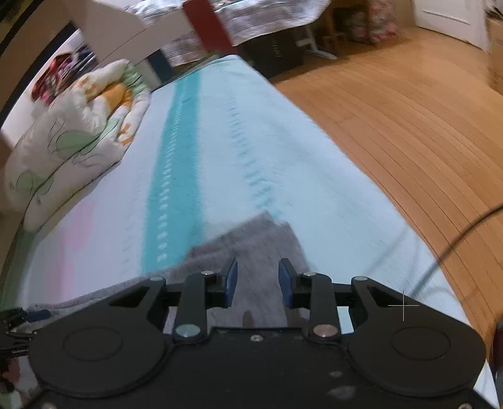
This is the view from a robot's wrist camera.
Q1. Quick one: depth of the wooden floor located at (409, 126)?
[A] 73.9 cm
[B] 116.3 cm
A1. A

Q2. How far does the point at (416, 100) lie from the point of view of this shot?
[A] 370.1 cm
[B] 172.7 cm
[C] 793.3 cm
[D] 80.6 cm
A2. D

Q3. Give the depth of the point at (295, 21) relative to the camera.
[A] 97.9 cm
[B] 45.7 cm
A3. A

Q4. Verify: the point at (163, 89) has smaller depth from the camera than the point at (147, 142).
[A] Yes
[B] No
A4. B

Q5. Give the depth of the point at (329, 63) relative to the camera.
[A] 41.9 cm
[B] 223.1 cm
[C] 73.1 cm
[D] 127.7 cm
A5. D

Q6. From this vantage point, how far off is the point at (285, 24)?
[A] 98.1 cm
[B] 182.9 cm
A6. A

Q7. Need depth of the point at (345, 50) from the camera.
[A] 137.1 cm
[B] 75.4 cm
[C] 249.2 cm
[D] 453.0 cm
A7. A

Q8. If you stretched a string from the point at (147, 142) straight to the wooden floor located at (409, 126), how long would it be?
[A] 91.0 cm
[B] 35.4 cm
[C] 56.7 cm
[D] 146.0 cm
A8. A

